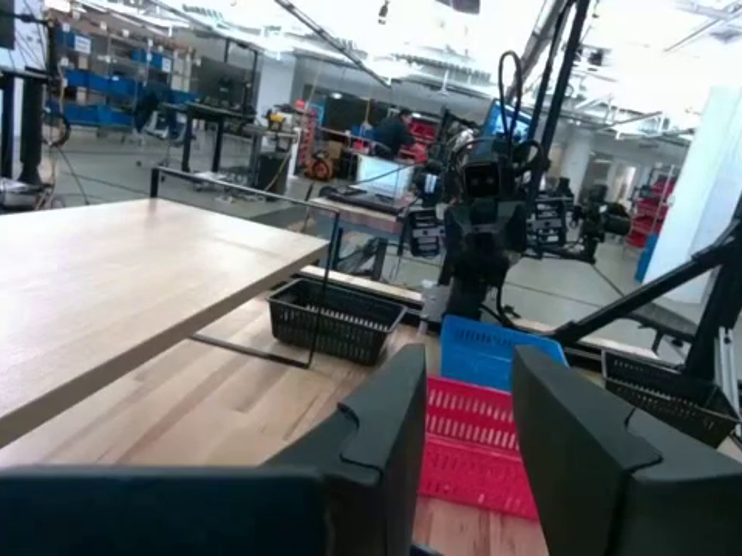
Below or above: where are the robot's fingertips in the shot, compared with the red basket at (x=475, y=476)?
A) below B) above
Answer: B) above
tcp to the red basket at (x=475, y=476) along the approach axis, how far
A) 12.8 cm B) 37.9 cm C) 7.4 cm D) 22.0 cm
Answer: D) 22.0 cm
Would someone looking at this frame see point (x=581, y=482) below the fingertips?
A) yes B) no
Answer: A) yes
